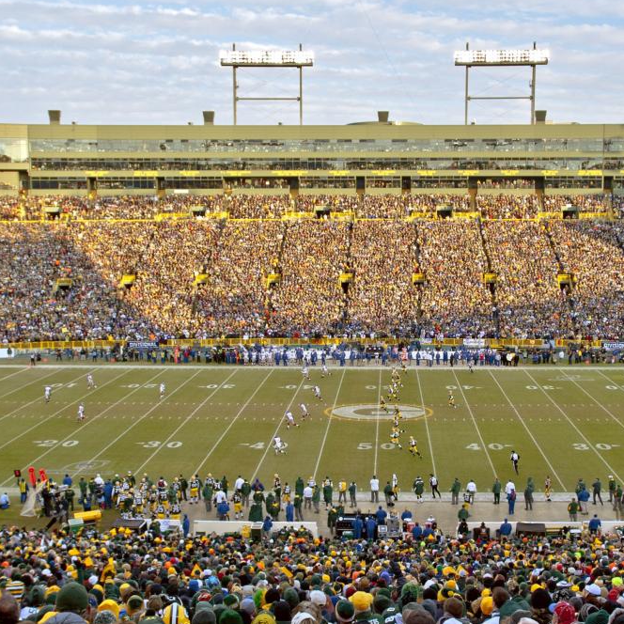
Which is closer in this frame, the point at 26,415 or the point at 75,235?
the point at 26,415

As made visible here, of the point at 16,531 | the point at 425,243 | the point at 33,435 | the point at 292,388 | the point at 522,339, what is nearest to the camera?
the point at 16,531

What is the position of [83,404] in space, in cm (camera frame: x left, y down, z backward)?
(1007, 411, -4015)

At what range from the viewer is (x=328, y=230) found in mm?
69565

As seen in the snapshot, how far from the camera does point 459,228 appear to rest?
226ft

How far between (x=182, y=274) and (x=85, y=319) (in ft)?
27.5

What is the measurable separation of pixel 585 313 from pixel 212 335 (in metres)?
23.8

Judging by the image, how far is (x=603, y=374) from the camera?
45.9m

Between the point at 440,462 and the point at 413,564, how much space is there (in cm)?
1372

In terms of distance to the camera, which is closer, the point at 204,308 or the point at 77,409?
the point at 77,409

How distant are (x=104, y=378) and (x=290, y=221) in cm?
2963

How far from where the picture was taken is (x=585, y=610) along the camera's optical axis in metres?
9.14

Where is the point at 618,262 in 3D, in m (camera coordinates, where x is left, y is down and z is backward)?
(-22.00, -3.54, -61.48)

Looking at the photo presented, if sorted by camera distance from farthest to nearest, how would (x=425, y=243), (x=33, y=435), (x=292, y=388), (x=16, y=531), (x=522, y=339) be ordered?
(x=425, y=243), (x=522, y=339), (x=292, y=388), (x=33, y=435), (x=16, y=531)

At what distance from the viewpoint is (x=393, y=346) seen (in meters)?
52.9

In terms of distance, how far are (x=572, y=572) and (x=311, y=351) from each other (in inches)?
1468

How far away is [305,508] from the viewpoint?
26.1 m

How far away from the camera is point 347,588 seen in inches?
481

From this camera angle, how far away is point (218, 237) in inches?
2728

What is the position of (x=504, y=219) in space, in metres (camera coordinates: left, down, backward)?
(-15.84, -7.63, -71.46)

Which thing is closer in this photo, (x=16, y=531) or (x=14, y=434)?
(x=16, y=531)

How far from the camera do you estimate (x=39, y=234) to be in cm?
6887

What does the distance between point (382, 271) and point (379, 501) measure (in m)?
37.2
